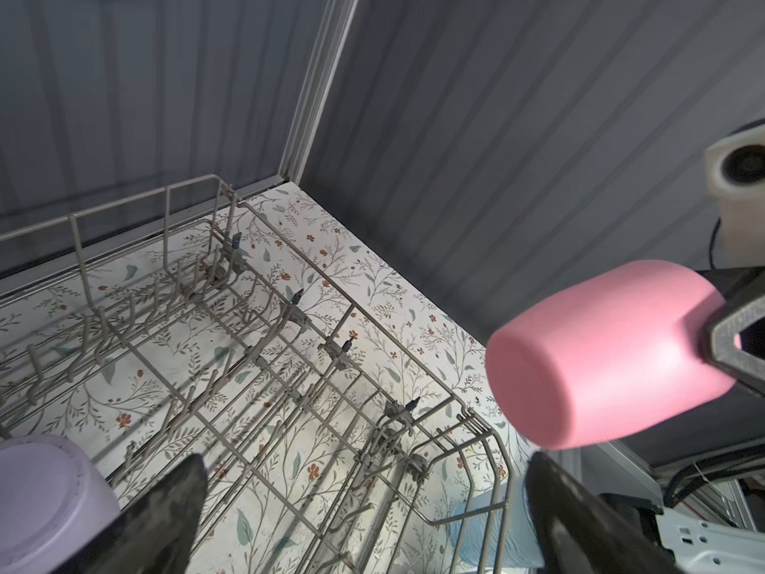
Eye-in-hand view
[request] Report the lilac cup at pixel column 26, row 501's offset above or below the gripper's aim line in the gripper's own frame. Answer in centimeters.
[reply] For the arm to point straight at the lilac cup at pixel column 26, row 501, its up/down shift in the end effector's frame is 7.7 cm down.
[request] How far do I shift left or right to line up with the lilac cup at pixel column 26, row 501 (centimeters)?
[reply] It comes to 17.2 cm left.
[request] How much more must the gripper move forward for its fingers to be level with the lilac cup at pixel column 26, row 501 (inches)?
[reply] 1.6 in along the approach axis.
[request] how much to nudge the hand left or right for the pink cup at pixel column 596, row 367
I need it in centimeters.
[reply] Roughly 10.6 cm right for the pink cup at pixel column 596, row 367.
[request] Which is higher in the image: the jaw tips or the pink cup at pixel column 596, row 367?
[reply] The pink cup at pixel column 596, row 367 is higher in the image.
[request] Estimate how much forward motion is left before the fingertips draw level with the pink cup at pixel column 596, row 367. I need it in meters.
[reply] The pink cup at pixel column 596, row 367 is 0.053 m ahead.
